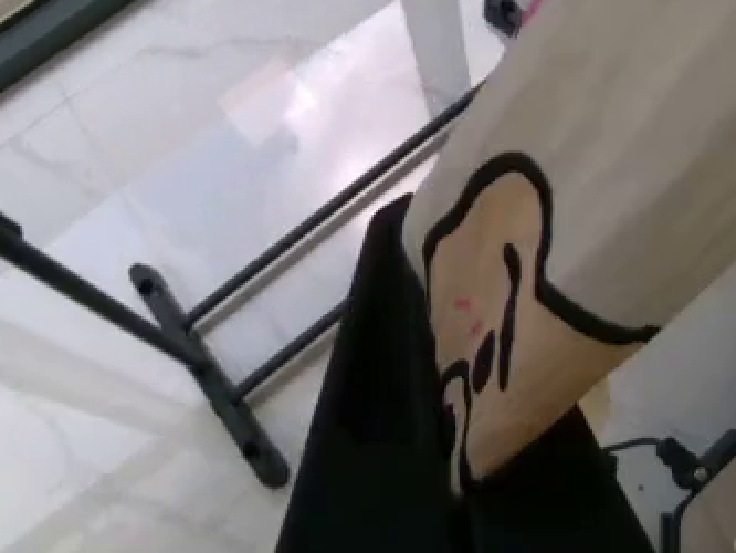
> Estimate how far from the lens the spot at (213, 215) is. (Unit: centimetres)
The range from the camera to the spot at (213, 215) is 76.3 cm.
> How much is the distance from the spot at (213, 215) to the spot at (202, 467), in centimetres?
A straight line from the spot at (213, 215) to the spot at (202, 467) would be 25.5 cm long.
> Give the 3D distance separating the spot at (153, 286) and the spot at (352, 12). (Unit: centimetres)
The 3D distance between the spot at (153, 286) and the spot at (352, 12) comes to 38.7 cm.
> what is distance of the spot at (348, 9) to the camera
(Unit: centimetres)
From the viewpoint of this photo, the spot at (348, 9) is 82.9 cm away.
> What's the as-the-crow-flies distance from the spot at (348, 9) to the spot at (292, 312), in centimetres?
The 3D distance between the spot at (348, 9) and the spot at (292, 312) comes to 36.3 cm.
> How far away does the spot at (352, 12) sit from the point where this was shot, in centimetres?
The image puts the spot at (352, 12) at a depth of 82.9 cm.
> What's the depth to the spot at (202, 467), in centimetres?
In camera coordinates, the spot at (202, 467) has a depth of 69.5 cm.
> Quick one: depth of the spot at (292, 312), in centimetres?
Measured from the camera, the spot at (292, 312) is 73.9 cm away.
